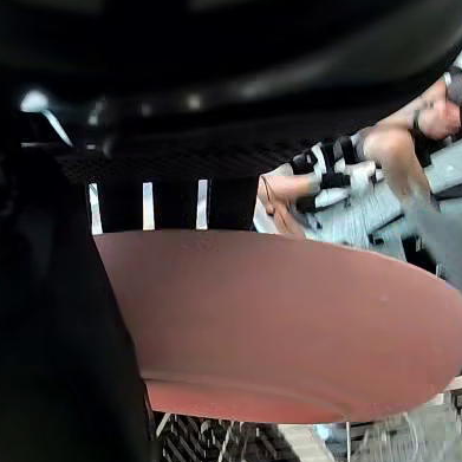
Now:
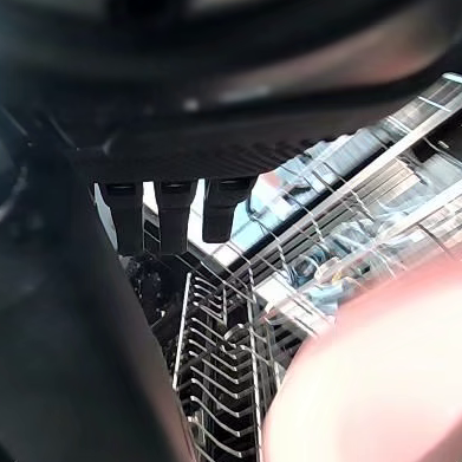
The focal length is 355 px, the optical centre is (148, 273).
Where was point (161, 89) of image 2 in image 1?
on the gripper
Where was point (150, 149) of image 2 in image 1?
on the gripper
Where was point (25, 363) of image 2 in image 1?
on the gripper
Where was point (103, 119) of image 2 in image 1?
on the gripper
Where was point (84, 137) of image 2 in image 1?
on the gripper
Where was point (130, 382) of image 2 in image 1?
on the gripper
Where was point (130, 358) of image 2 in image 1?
on the gripper
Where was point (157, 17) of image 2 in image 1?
on the gripper
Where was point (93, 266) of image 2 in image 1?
on the gripper
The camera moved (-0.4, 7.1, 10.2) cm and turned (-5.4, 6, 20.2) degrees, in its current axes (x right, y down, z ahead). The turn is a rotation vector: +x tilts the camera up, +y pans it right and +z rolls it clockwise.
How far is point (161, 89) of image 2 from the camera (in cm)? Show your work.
Same point in image 1: it moves with the camera, so can't triangulate
Depth ≈ 5.2 cm
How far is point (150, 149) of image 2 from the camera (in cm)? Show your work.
Same point in image 1: it moves with the camera, so can't triangulate
Depth ≈ 6.2 cm
